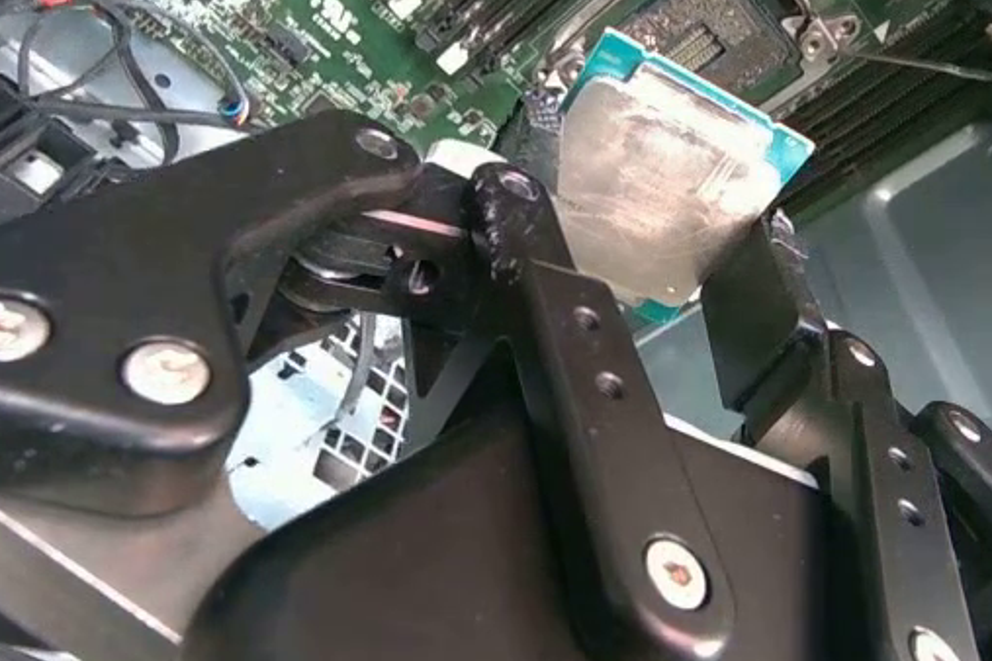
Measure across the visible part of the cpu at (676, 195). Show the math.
Real span ~ 4.0 cm
Endpoints: (562, 128), (739, 232)
Span in pixels = sqrt((739 - 562)**2 + (232 - 128)**2) = 205 px
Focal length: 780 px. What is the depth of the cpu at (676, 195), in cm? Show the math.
Depth = focal length * real span / span in pixels = 780 * 4.0 / 205 = 15.2 cm
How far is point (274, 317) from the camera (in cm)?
9.6
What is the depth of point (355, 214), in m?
0.10
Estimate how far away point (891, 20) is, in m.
0.27
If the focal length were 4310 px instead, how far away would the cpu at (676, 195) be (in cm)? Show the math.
Depth = focal length * real span / span in pixels = 4310 * 4.0 / 205 = 84.1 cm
